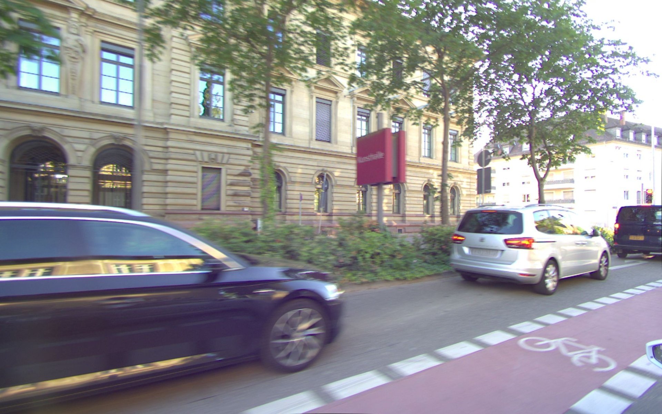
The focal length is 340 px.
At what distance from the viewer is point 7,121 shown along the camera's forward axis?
1340 centimetres

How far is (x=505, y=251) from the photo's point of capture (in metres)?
6.39

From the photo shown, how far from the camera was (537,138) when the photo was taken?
14533mm

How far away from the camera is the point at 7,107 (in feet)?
43.9

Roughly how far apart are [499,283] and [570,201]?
49.5 metres

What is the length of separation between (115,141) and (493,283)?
16363 millimetres

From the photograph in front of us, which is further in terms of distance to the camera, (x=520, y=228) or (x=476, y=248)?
(x=476, y=248)

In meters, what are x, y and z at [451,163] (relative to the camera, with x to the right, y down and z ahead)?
(10.48, -3.94, 30.17)

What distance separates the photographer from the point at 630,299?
605 cm

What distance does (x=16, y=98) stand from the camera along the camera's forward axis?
13.3m

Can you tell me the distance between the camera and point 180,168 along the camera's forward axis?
55.0 feet

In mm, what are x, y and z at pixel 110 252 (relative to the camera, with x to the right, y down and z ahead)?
(-2057, 382, 3127)

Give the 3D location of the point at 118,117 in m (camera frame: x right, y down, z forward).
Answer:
(-9.63, -3.98, 15.22)

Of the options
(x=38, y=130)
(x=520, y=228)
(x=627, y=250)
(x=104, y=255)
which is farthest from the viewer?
(x=38, y=130)

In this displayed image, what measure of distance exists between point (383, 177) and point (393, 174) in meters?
0.45

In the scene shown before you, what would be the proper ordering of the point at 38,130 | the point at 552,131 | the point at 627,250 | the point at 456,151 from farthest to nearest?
the point at 456,151, the point at 552,131, the point at 38,130, the point at 627,250

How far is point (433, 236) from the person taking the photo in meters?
9.24

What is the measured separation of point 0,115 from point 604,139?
186ft

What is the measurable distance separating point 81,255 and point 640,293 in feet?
29.5

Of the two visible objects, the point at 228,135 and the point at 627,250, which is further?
the point at 228,135

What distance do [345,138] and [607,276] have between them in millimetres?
17658

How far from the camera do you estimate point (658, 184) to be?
49003 mm

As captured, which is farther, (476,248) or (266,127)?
(266,127)
